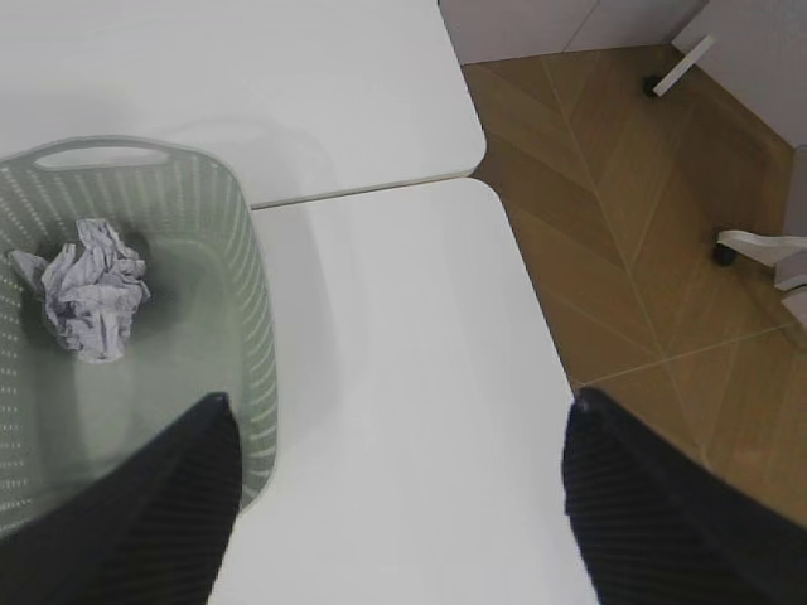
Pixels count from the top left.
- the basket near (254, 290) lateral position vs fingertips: 8.4 cm left.
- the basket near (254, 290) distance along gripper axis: 24.2 cm.
